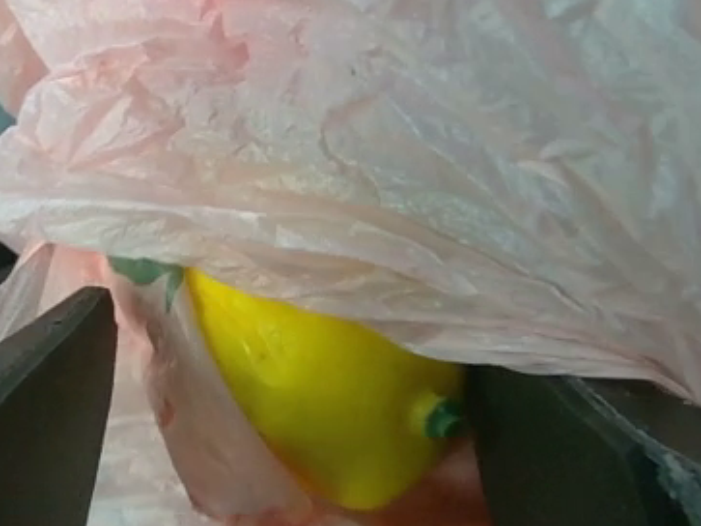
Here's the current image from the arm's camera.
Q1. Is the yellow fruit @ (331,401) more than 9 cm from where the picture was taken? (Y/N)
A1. Y

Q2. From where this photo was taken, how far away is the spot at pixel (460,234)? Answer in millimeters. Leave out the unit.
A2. 111

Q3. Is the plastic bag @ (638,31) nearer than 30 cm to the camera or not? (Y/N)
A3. Y

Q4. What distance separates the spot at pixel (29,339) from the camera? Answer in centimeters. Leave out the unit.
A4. 11.1

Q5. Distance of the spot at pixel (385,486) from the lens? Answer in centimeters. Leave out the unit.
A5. 13.2

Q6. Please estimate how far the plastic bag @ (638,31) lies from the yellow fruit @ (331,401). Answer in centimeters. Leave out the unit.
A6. 6.7

